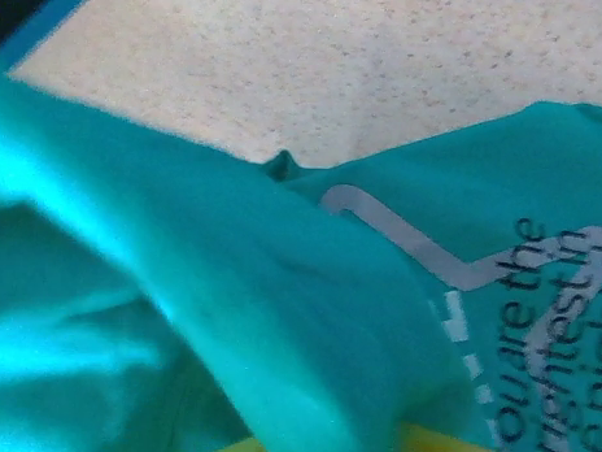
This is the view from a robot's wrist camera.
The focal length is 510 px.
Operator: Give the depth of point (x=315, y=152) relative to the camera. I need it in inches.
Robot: 13.8 inches
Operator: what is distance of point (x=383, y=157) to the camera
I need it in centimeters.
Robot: 25.9 centimeters
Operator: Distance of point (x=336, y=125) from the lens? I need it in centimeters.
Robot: 35.3 centimeters
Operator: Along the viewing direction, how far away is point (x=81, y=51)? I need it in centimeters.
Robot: 52.5 centimeters
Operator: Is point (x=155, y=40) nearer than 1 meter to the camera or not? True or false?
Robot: true
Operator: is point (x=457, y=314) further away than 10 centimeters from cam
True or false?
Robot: true
